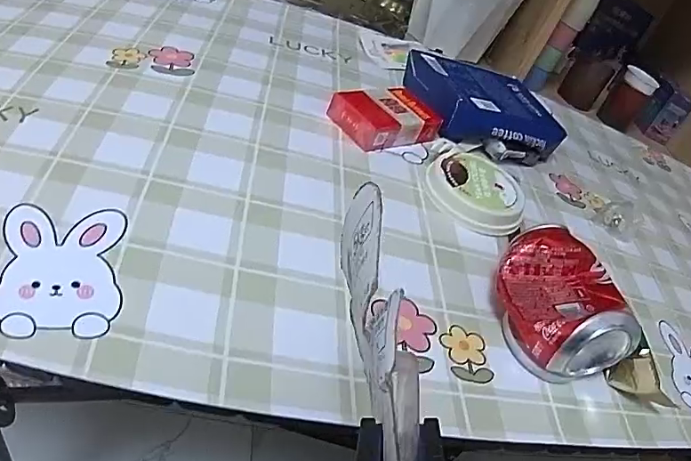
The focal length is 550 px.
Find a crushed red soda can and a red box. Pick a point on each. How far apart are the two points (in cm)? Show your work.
Crushed red soda can: pixel (560, 301), depth ≈ 34.4 cm
Red box: pixel (382, 117), depth ≈ 43.6 cm
Offset in the image plane ≈ 19.0 cm
Depth offset = 43.6 − 34.4 = 9.2 cm
Straight-line distance = √(offset in the image plane² + depth offset²) = √(19.0² + 9.2²) = 21.1 cm
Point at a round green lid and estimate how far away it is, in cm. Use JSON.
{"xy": [476, 185], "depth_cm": 42.8}
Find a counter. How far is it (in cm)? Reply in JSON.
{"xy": [187, 198], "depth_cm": 31.6}
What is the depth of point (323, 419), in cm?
25.7
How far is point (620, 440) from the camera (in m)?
0.33
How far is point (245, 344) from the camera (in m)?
0.27
